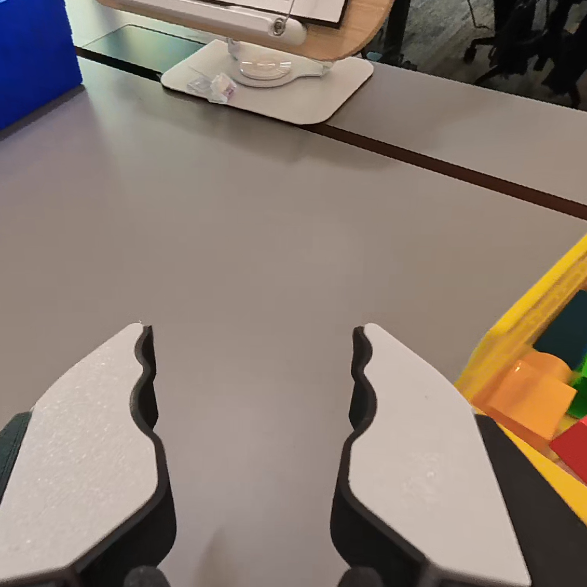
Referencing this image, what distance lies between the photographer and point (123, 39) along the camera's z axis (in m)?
0.632

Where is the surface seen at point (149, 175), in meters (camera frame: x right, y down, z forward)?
(-0.145, -0.111, 0.418)

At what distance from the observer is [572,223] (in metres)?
0.381

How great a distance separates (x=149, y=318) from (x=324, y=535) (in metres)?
0.190

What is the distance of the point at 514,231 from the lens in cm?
37.3

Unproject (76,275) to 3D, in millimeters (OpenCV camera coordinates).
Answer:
(-177, -12, 327)

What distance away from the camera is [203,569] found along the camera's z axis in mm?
193

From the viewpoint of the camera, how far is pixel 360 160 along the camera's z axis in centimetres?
44.0

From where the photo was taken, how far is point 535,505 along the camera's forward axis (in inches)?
2.78

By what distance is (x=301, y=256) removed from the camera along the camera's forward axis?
13.69 inches

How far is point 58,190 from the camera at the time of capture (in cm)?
39.9

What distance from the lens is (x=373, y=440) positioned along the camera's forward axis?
0.082m

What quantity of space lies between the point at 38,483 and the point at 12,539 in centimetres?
1.1

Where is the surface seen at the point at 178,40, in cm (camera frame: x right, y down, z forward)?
(-16.6, -34.4, 62.7)
